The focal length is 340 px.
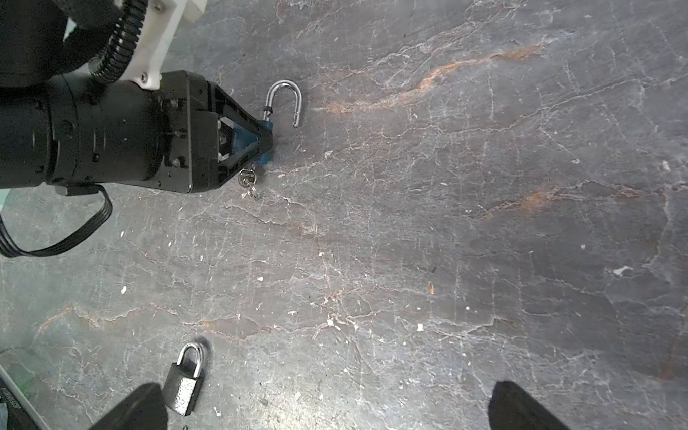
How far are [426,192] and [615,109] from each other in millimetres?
118

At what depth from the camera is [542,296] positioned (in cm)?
20.2

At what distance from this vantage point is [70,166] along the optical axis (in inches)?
6.41

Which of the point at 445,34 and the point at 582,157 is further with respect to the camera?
the point at 445,34

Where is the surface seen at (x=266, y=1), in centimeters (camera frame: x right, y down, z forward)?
(-8.3, -21.3, 35.7)

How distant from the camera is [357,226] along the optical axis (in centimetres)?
25.7

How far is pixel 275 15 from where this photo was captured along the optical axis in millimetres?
347

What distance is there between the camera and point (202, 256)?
1.019 feet

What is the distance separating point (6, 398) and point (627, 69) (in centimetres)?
64.1

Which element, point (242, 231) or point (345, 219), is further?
point (242, 231)

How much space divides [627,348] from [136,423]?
0.734 ft

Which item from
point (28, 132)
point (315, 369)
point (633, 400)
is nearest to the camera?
point (28, 132)

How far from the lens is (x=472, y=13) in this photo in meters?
0.261

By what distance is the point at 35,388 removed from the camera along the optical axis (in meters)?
0.361

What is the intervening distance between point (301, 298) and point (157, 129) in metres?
0.149

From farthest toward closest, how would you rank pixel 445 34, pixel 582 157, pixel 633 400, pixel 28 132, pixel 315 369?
pixel 445 34 > pixel 315 369 > pixel 582 157 > pixel 633 400 > pixel 28 132

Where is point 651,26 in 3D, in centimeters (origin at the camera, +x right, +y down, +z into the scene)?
(18.6, -10.7, 21.4)

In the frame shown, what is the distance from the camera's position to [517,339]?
20.2 centimetres

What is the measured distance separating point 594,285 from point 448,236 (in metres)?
0.082

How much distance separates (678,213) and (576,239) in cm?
4.8

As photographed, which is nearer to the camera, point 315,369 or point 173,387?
point 315,369

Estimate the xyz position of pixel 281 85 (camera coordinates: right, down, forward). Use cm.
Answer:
(-6.0, -11.6, 32.0)

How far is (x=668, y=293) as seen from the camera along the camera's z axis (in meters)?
0.182
